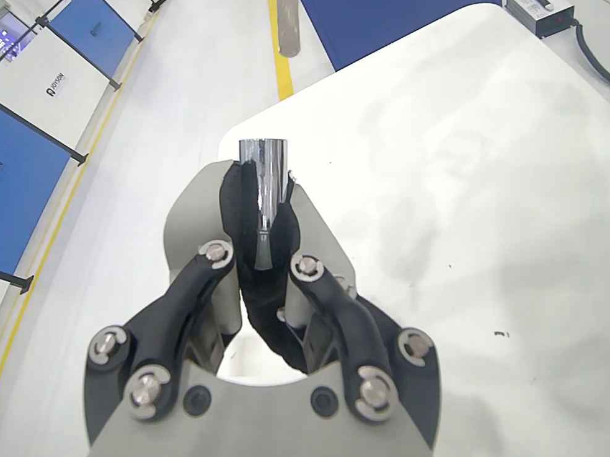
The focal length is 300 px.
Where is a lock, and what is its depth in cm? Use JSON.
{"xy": [263, 195], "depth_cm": 10.9}
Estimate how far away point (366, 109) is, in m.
0.516
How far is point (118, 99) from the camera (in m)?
3.700
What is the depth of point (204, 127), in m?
2.063
